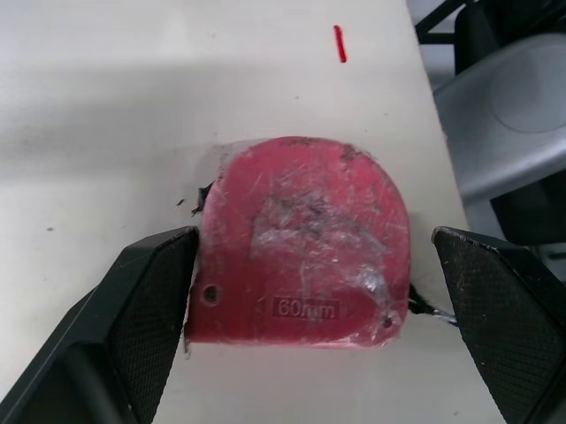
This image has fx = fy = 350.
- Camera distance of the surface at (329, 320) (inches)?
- Along the camera's viewing axis, the surface at (329, 320) is 3.3 inches out.
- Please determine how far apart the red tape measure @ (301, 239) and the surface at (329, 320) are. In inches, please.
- The distance of the red tape measure @ (301, 239) from the surface at (329, 320) is about 0.8 inches.
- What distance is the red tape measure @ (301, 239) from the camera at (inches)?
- The camera is separated from the red tape measure @ (301, 239) by 3.4 inches.
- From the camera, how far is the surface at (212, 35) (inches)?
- The surface at (212, 35) lies at roughly 4.6 inches from the camera.
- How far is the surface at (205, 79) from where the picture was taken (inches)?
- The surface at (205, 79) sits 4.4 inches from the camera.
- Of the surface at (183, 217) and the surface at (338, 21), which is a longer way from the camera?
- Of the surface at (183, 217) and the surface at (338, 21), the one sitting further away is the surface at (338, 21).
